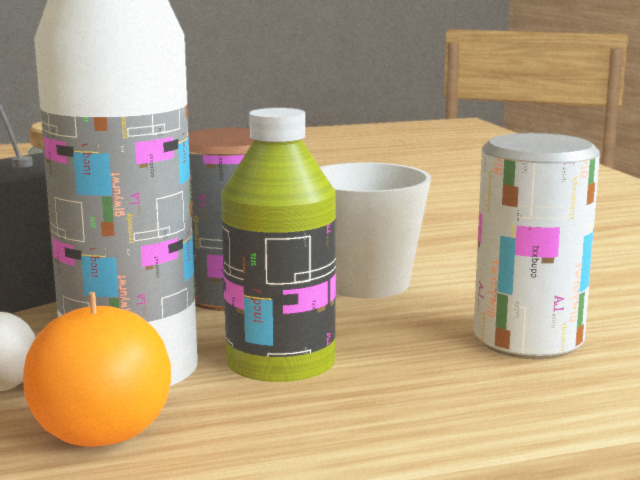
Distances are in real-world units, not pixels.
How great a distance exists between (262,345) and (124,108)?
5.84 inches

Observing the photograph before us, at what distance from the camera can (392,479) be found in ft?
1.475

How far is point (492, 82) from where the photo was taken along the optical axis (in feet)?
7.824

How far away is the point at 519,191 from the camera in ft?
1.791

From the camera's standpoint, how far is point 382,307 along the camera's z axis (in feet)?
2.156

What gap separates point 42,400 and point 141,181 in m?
0.121

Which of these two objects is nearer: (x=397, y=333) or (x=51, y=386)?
(x=51, y=386)

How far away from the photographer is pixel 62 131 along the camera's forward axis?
49.6 cm

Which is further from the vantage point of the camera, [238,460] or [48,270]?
[48,270]

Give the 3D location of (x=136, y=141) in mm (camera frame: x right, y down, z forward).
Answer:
(-92, -49, 496)

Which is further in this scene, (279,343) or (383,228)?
(383,228)

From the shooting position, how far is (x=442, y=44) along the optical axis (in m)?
4.028

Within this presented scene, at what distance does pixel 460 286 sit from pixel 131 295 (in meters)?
0.267

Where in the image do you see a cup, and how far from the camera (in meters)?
(376, 226), 0.650 meters

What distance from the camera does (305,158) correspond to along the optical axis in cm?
53.2

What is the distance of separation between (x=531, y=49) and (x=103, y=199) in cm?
197.6

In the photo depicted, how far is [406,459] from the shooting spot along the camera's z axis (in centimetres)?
46.4

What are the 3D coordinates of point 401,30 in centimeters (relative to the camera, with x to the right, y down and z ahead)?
(32.4, -83.3, 393.5)
